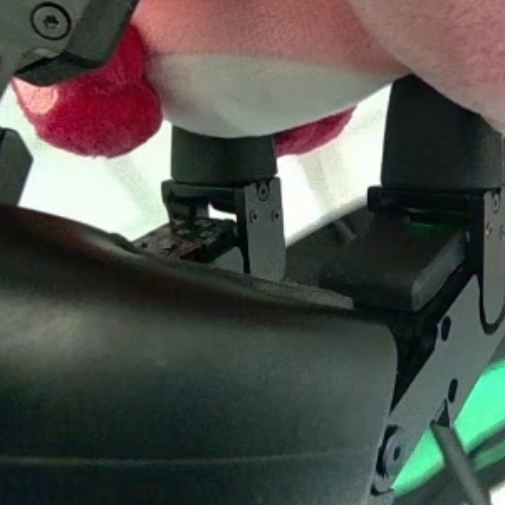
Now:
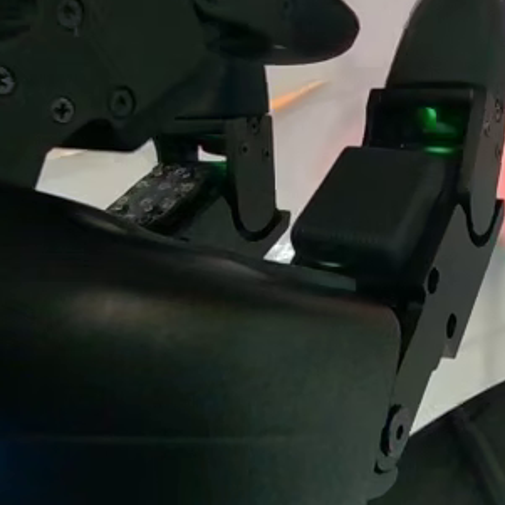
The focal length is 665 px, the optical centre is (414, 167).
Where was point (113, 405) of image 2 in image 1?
on the gripper
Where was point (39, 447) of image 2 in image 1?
on the gripper
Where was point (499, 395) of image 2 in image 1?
hidden
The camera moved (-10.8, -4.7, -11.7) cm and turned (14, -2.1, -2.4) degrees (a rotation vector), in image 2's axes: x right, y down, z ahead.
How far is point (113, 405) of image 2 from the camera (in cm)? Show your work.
Same point in image 1: it moves with the camera, so can't triangulate
Estimated depth ≈ 5.8 cm
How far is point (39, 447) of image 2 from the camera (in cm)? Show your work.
Same point in image 1: it moves with the camera, so can't triangulate
Estimated depth ≈ 5.5 cm
